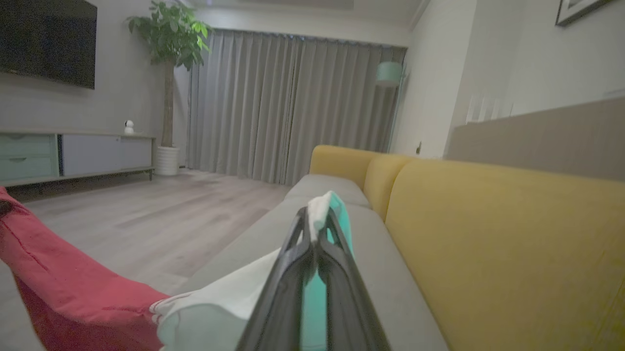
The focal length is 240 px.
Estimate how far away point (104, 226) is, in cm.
141.7
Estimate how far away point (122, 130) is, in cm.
251.5
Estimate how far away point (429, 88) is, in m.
1.94
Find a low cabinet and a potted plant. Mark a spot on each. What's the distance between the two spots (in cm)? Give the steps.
Low cabinet: pixel (73, 153), depth ≈ 176.5 cm
Potted plant: pixel (169, 43), depth ≈ 264.0 cm
Offset across the image ≈ 140.6 cm
Depth offset = 264.0 - 176.5 = 87.5 cm
Distance = √(offset across the image² + depth offset²) = √(140.6² + 87.5²) = 165.6 cm
